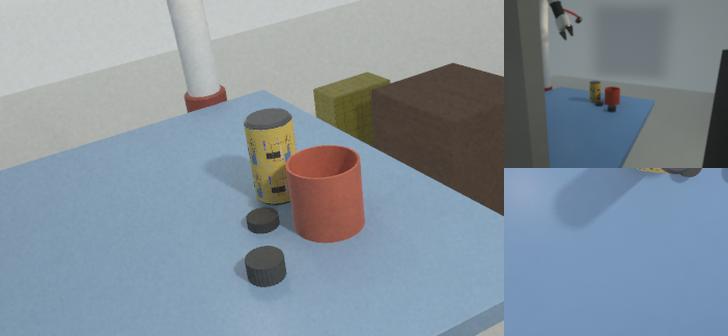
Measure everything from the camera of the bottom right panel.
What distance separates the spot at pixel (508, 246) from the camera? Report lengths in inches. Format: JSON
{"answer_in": 18.3}
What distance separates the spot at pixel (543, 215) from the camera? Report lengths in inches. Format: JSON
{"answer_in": 18.3}
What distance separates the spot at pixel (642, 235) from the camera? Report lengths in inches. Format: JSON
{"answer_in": 20.4}
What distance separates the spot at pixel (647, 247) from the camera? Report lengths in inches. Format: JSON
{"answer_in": 20.8}
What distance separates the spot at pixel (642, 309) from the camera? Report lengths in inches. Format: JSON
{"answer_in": 22.3}
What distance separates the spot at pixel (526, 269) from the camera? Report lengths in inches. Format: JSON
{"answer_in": 19.0}
